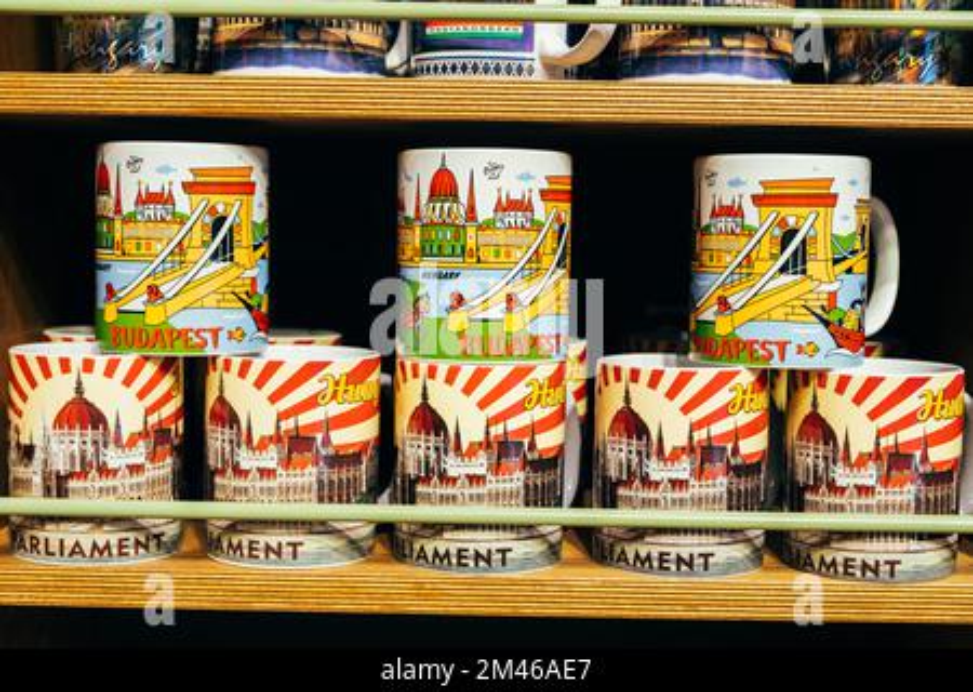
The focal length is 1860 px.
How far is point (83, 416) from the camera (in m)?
0.83
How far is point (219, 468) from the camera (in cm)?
83.6
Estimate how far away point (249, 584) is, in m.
0.82
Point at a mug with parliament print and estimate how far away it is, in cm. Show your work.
Pixel: (292, 450)
Edge pixels: (280, 567), (303, 347)
Apparent size = √((303 − 280)² + (567 − 347)²) = 221 px
Real size ≈ 9.9 cm
Depth = focal length × real size / apparent size = 1860 × 9.9 / 221 = 83.3 cm
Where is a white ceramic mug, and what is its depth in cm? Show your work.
Pixel: (790, 260)
Edge pixels: (785, 366), (792, 154)
Apparent size = √((792 − 785)² + (366 − 154)²) = 212 px
Real size ≈ 9.5 cm
Depth = focal length × real size / apparent size = 1860 × 9.5 / 212 = 83.3 cm
